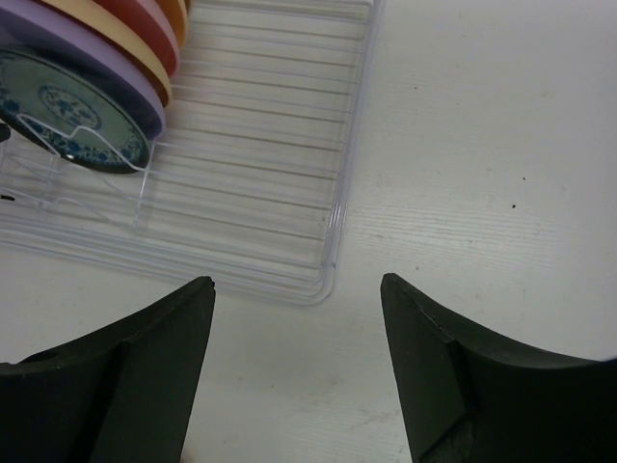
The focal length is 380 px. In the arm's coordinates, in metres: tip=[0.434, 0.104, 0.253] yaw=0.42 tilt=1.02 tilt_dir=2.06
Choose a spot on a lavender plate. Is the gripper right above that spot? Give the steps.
Lavender plate: at (33, 26)
Spot straight below the gripper: (333, 287)
Error right in the image ≈ -0.169 m
Error up in the image ≈ 0.160 m
Image right, in the arm's axes = (cos(yaw), sin(yaw)) = (cos(0.42), sin(0.42)) = (0.913, 0.408)
Image up, in the arm's axes = (-sin(yaw), cos(yaw)) = (-0.408, 0.913)
Move = error right × image right + error up × image up = -0.169 × (0.913, 0.408) + 0.160 × (-0.408, 0.913) = (-0.220, 0.077) m
Target = tip + move = (0.434, 0.104) + (-0.220, 0.077) = (0.214, 0.181) m
Distance to move = √((-0.220)² + 0.077²) = 0.233 m
Lined up (within 0.02 m)? 0.233 ≥ 0.02, so no
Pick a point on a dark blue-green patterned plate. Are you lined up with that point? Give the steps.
Dark blue-green patterned plate: at (41, 91)
Spot straight below the gripper: (333, 287)
Error right in the image ≈ -0.227 m
Error up in the image ≈ 0.162 m
Image right, in the arm's axes = (cos(yaw), sin(yaw)) = (cos(0.42), sin(0.42)) = (0.913, 0.408)
Image up, in the arm's axes = (-sin(yaw), cos(yaw)) = (-0.408, 0.913)
Move = error right × image right + error up × image up = -0.227 × (0.913, 0.408) + 0.162 × (-0.408, 0.913) = (-0.273, 0.055) m
Target = tip + move = (0.434, 0.104) + (-0.273, 0.055) = (0.161, 0.159) m
Distance to move = √((-0.273)² + 0.055²) = 0.278 m
Lined up (within 0.02 m)? 0.278 ≥ 0.02, so no
